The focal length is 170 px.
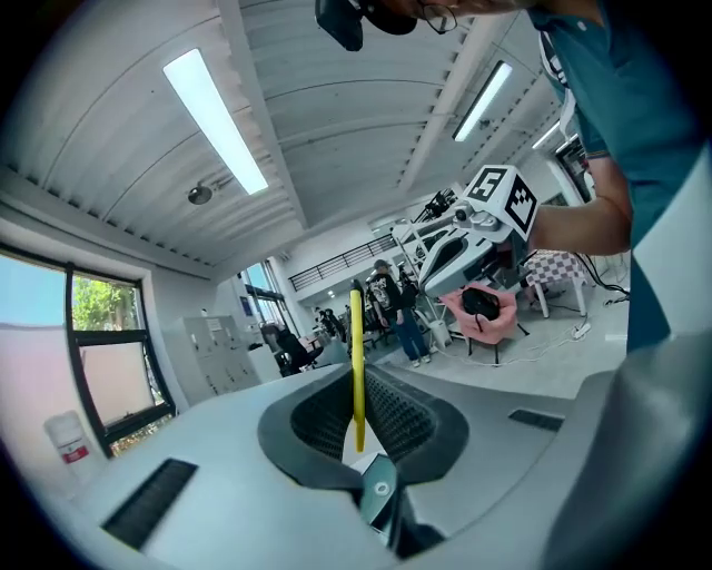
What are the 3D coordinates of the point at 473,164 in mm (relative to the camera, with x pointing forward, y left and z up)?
(3261, -3026, 3030)

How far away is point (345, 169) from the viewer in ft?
7.322

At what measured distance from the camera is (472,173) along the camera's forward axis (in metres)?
3.508

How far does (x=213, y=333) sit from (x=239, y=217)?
5.334 feet

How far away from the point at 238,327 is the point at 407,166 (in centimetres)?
462.9

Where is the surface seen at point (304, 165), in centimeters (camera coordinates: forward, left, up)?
(182.9, 64.3, 147.7)

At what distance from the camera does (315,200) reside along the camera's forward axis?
263.4cm

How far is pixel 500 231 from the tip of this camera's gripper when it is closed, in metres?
0.208

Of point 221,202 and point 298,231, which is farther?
point 298,231

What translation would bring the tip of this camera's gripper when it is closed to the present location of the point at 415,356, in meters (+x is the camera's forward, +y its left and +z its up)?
(2.566, -1.032, -1.237)

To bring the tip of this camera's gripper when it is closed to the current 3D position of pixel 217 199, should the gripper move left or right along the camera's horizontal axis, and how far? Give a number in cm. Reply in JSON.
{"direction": "left", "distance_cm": 167.3}

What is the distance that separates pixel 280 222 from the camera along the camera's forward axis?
269.3 centimetres

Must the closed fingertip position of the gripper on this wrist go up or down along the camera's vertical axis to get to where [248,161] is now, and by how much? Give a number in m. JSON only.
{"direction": "up", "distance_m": 1.032}

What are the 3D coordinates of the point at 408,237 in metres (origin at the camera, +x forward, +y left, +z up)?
(3.029, -1.007, 0.838)

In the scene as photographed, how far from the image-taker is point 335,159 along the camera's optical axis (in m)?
1.962

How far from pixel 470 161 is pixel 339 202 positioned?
3615 mm

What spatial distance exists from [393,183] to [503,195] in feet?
11.752

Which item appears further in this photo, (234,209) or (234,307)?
(234,307)

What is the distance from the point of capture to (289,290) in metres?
5.484

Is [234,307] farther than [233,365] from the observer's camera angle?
Yes

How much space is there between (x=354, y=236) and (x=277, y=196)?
157.00 inches

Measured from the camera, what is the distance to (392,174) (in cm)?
280.5

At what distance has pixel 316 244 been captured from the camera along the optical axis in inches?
225.52

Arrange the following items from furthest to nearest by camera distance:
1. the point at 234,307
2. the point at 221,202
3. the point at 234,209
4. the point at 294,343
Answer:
the point at 294,343
the point at 234,307
the point at 234,209
the point at 221,202

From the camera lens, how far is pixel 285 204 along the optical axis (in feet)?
7.652

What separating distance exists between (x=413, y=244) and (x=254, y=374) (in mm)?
3543

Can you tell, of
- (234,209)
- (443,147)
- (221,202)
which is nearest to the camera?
(221,202)
